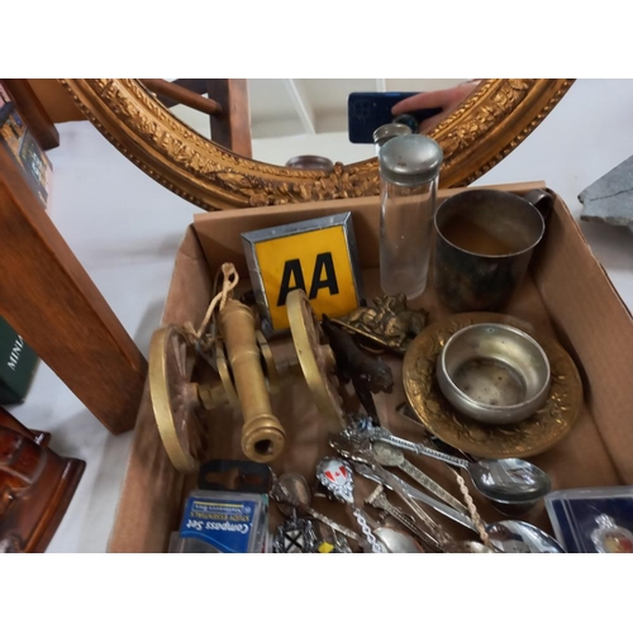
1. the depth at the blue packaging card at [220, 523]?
The depth is 547 mm.
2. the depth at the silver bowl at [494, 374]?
The depth is 642 mm.
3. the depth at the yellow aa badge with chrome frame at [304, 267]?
The depth is 661 mm.
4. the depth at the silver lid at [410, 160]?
The depth is 600 mm.
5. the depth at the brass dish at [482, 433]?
The depth is 593 mm.
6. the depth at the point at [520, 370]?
The depth is 637 mm.
